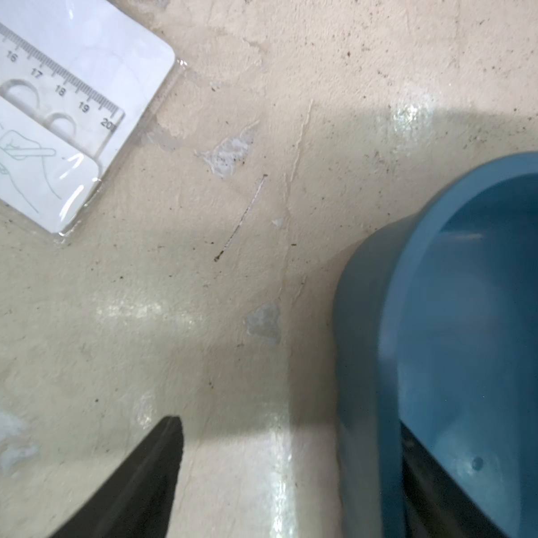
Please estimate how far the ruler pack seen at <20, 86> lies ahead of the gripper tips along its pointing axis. It's 5.9 cm.
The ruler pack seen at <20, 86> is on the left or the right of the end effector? From what I can see, left.
